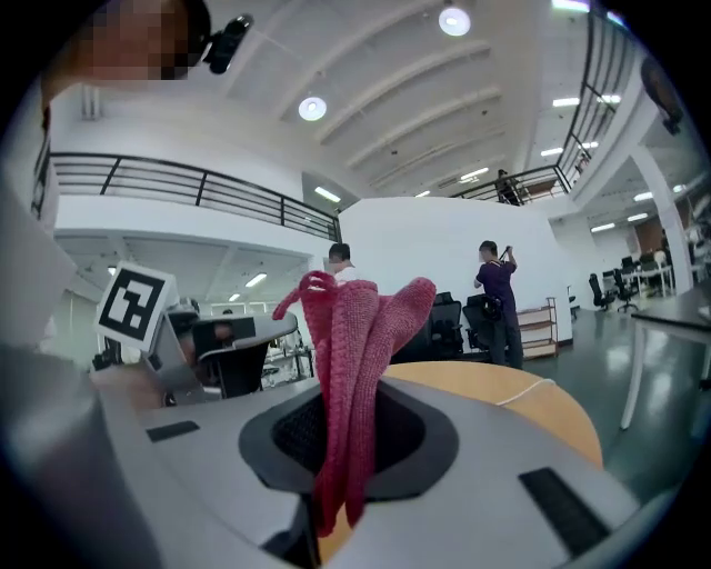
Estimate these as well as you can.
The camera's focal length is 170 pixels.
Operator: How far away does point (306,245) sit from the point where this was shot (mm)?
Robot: 3158
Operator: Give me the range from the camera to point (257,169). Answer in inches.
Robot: 109.1
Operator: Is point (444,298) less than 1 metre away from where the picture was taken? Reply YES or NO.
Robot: NO
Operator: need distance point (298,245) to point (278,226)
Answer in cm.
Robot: 50.4
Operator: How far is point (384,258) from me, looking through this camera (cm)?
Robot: 334.2
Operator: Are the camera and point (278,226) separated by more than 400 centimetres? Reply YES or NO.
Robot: NO
